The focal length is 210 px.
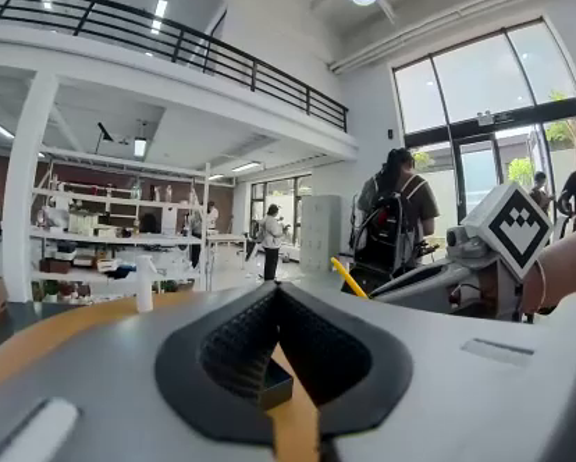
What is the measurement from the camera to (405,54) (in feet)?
10.152

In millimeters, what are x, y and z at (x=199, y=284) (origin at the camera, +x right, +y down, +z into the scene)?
(-1124, 725, 2637)

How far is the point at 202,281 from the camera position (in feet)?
7.981

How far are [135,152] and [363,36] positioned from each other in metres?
5.686

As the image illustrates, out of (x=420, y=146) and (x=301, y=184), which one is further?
(x=301, y=184)

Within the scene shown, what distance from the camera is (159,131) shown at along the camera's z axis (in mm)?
2931

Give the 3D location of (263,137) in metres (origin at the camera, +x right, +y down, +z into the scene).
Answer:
(-0.450, -1.728, 3.591)

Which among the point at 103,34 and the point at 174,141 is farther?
the point at 174,141

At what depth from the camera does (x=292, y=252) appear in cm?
580.4

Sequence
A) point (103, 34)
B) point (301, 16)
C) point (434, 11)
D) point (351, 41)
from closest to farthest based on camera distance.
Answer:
1. point (103, 34)
2. point (434, 11)
3. point (301, 16)
4. point (351, 41)

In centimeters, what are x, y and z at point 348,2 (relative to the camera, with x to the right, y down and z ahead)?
(141.5, -476.3, 274.0)

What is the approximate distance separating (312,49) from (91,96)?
4.420 metres

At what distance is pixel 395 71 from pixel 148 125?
5305 millimetres

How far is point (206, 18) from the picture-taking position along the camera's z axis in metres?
2.880

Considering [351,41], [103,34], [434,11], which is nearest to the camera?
[103,34]

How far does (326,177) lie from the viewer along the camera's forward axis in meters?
5.032

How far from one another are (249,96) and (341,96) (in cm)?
312.2

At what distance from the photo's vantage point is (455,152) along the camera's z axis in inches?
121.59

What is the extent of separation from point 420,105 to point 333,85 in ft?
6.878

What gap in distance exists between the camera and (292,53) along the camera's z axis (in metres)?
3.320

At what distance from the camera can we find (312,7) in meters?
2.992

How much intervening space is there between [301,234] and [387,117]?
328.6cm

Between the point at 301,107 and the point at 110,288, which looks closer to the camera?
the point at 110,288
